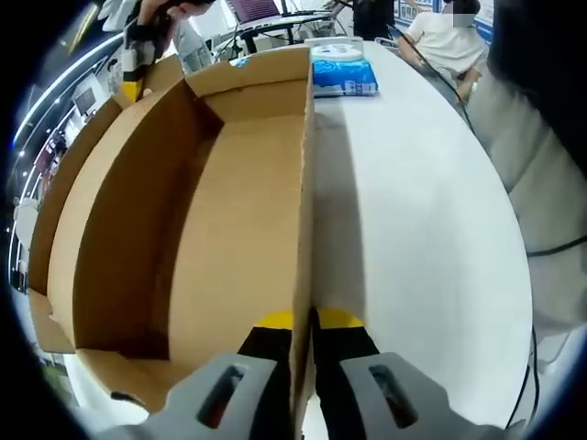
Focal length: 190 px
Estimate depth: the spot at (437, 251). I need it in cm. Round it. about 12 centimetres
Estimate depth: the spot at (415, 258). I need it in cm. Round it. about 13 centimetres
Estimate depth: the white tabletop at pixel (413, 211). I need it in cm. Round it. about 14 centimetres
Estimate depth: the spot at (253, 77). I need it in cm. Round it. about 16 centimetres
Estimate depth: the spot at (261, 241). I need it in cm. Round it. about 15 centimetres
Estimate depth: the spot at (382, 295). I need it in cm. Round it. about 12 centimetres
